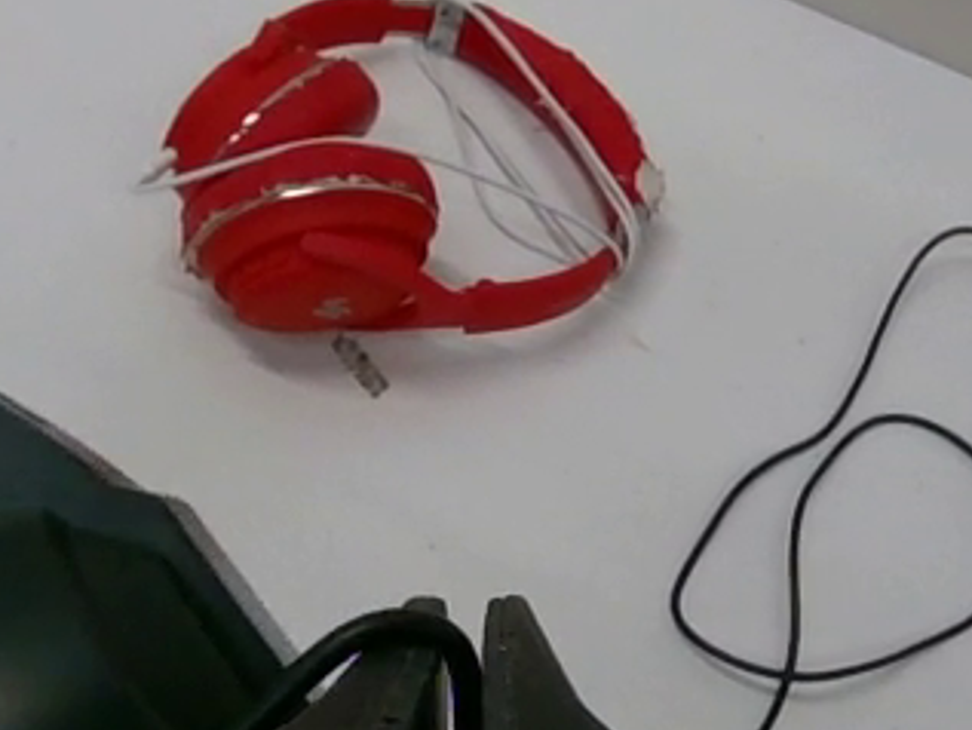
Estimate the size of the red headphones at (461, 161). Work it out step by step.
Actual size ≈ 19.5 cm
Edge pixels: (167, 161), (648, 161)
Size in pixels = 648 - 167 = 481 px
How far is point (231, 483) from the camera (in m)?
0.44
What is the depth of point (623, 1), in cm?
59.6
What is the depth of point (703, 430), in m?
0.48
